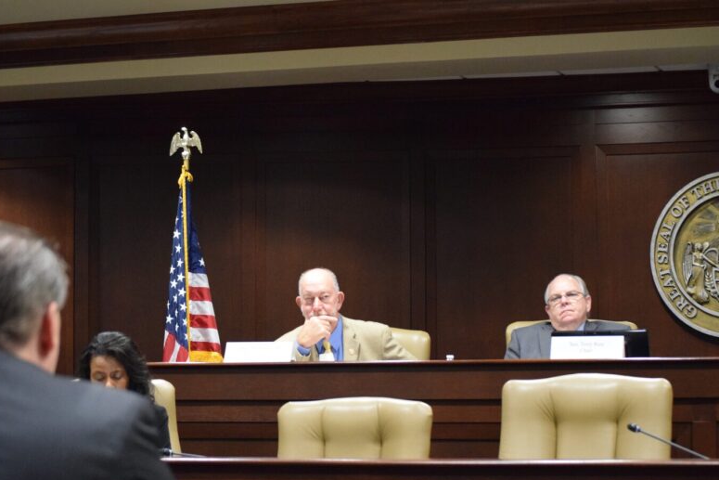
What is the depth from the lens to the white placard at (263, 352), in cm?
921.8
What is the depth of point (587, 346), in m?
8.81
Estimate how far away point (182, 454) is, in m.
6.30
